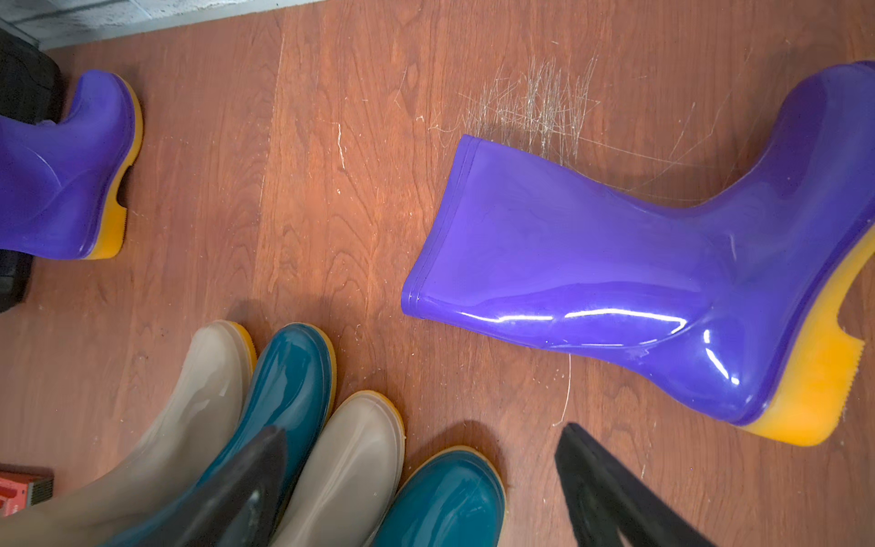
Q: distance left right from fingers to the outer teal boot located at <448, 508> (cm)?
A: right by 2
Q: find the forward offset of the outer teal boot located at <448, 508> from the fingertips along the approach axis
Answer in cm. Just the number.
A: 7
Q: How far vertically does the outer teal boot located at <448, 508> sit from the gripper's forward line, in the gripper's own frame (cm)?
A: down by 18
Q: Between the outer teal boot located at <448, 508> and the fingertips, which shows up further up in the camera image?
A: the fingertips
